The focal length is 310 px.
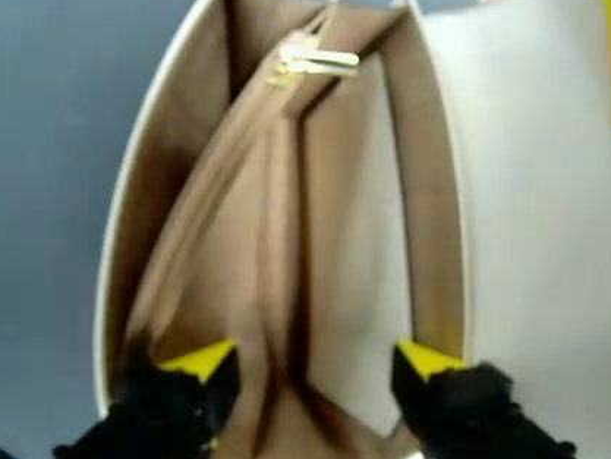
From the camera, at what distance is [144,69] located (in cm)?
15.7

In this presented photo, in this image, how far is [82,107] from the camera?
14.0cm

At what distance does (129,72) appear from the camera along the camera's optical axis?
15.2 centimetres

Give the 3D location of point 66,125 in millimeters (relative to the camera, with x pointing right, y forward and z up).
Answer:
(-141, 136, 60)

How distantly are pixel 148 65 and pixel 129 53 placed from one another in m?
0.017

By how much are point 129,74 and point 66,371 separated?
0.184 meters

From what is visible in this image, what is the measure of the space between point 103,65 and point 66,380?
0.193m

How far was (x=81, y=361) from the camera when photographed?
0.447ft

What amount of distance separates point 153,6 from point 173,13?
0.017 metres

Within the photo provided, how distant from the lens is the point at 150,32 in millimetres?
156

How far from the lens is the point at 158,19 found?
15.8 cm

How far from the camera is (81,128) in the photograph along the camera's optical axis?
0.141 meters

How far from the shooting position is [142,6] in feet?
0.499

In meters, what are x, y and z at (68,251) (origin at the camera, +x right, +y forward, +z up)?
(-0.133, 0.138, -0.012)

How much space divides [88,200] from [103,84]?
7.1cm

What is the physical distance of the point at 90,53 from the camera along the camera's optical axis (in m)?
0.139

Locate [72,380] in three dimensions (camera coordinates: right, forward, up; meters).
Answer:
(-0.141, 0.132, -0.090)

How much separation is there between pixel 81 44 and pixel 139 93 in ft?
0.203
